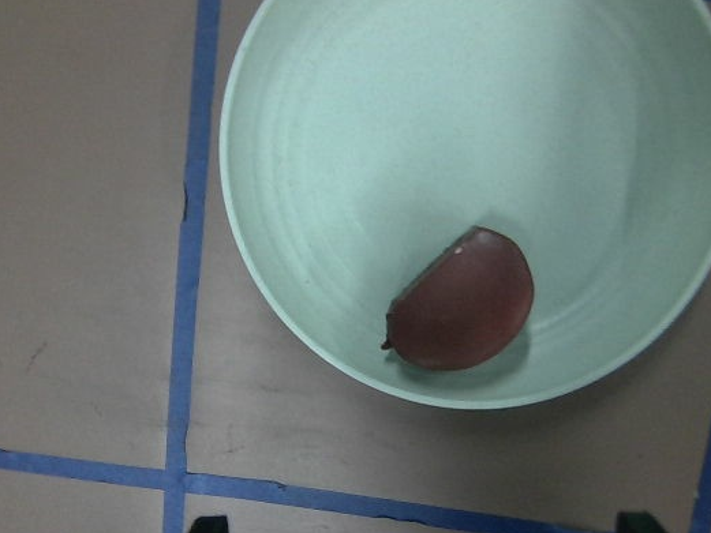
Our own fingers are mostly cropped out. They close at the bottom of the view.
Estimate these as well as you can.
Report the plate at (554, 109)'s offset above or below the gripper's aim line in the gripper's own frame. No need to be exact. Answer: Up 13 centimetres.
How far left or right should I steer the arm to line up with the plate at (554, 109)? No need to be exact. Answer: Right 6 centimetres.
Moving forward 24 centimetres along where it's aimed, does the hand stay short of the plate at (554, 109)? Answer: No.
